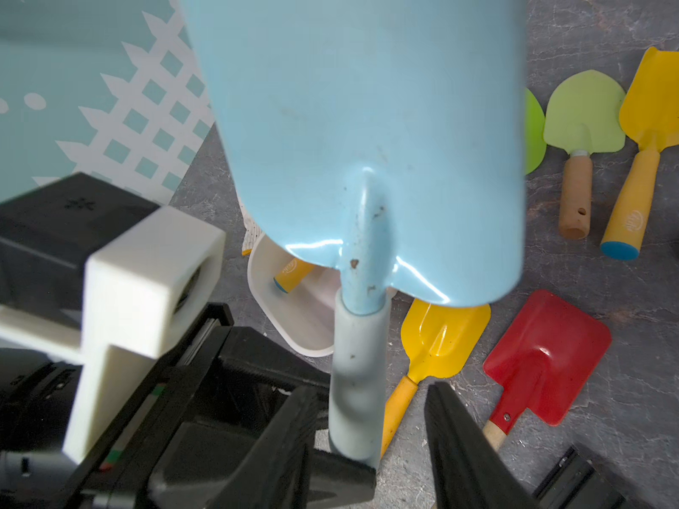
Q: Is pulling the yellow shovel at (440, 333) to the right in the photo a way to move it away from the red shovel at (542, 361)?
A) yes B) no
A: B
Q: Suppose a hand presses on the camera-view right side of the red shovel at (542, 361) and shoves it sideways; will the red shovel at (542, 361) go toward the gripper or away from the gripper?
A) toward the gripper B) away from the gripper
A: A
